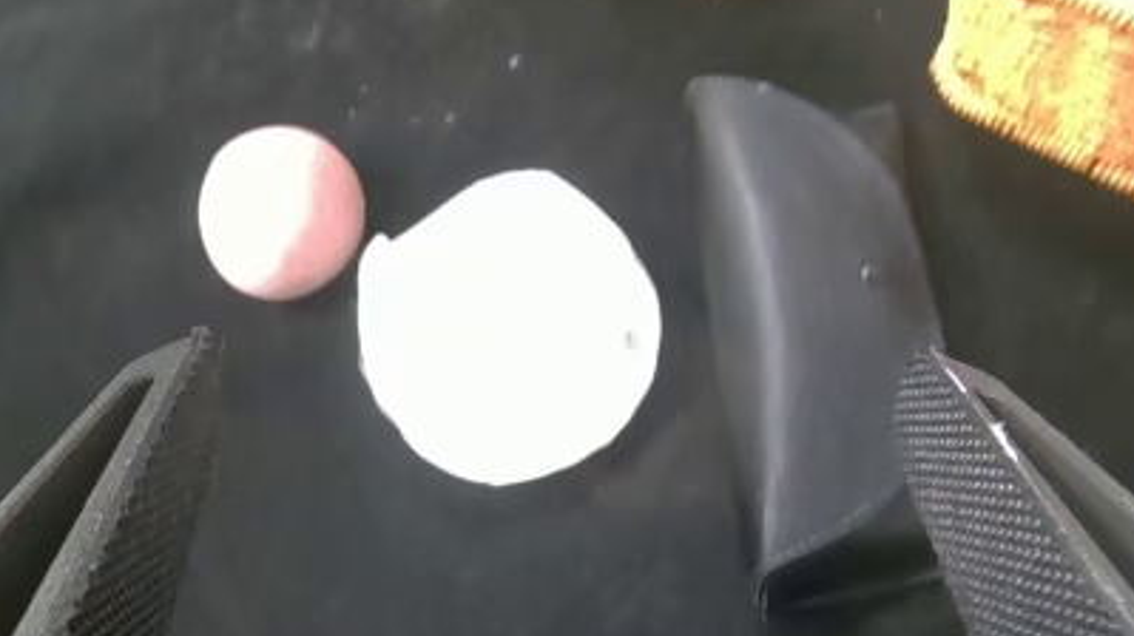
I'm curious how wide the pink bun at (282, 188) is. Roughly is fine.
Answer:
6 cm.
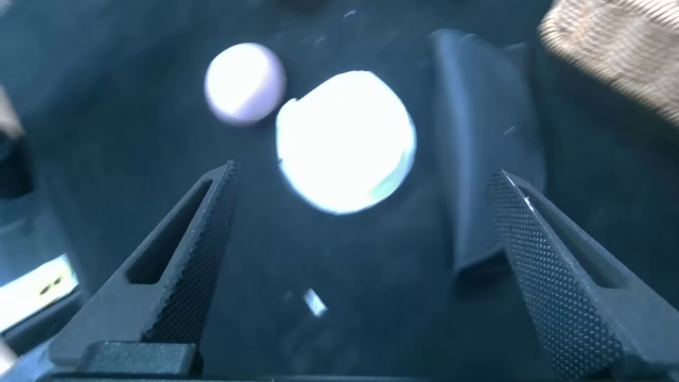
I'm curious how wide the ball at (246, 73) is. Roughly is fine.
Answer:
7 cm.
